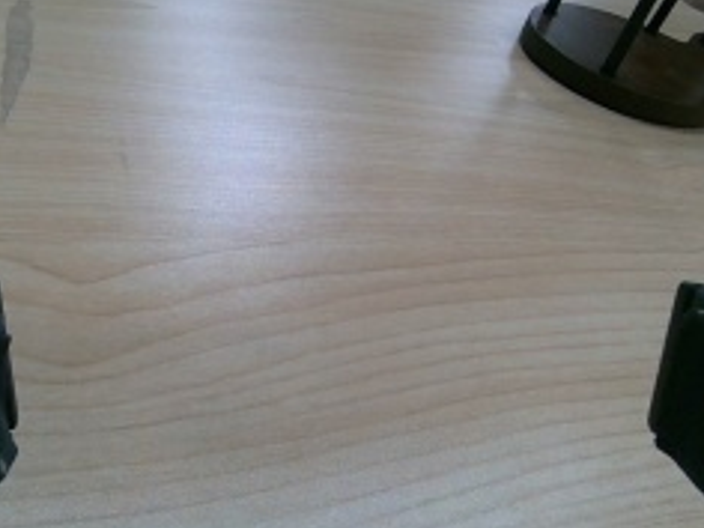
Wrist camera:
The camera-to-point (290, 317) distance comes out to 164 mm.
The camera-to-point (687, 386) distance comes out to 87 mm.
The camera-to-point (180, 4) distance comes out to 279 mm.
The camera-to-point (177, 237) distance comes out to 173 mm.
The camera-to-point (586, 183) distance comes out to 262 mm.
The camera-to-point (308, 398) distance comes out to 147 mm.
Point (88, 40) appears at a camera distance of 235 mm.
